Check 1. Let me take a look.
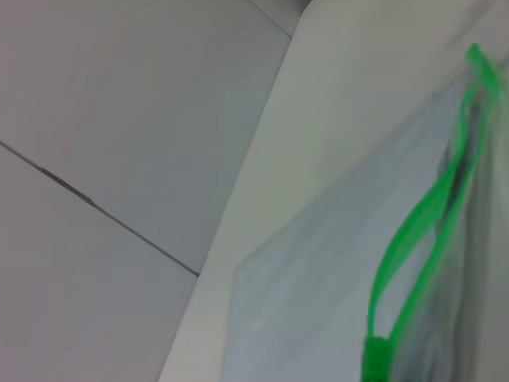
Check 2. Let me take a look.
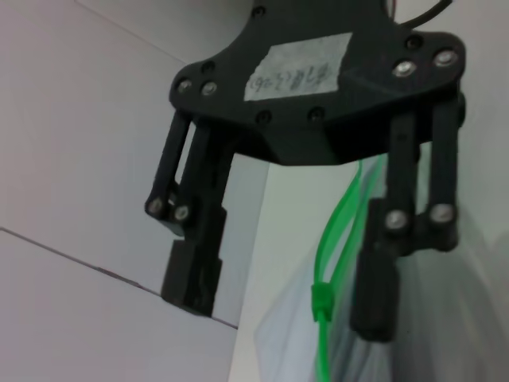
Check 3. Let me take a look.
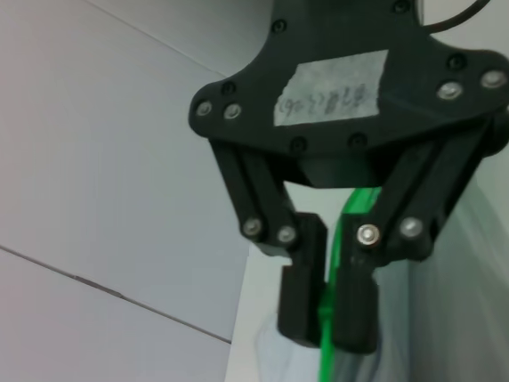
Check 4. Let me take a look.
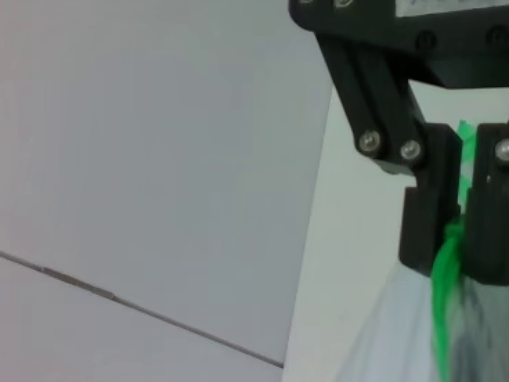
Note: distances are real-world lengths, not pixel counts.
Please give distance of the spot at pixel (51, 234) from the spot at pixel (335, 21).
Just about 39.3 cm.
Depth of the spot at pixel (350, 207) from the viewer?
I'd estimate 57.3 cm.
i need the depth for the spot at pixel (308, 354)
Its depth is about 53.5 cm.
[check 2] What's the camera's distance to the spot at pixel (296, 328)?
Depth: 42.1 cm.
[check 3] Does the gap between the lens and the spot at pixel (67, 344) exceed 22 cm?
Yes
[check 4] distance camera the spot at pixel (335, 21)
Looks like 18.6 cm.
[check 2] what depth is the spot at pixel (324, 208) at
The camera is 47.9 cm from the spot at pixel (324, 208).
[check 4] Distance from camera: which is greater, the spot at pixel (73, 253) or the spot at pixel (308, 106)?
The spot at pixel (308, 106).
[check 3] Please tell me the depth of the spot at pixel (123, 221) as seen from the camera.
About 57.1 cm.
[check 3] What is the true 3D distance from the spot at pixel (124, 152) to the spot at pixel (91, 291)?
Best guess: 17.6 cm.
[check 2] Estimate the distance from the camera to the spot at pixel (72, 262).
About 50.2 cm.
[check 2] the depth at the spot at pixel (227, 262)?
60.5 cm, roughly.
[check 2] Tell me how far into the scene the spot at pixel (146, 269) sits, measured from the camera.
I'd say 54.1 cm.
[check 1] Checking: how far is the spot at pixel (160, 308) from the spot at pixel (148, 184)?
They're about 12.1 cm apart.
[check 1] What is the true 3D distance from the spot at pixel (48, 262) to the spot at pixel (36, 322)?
Roughly 4.9 cm.
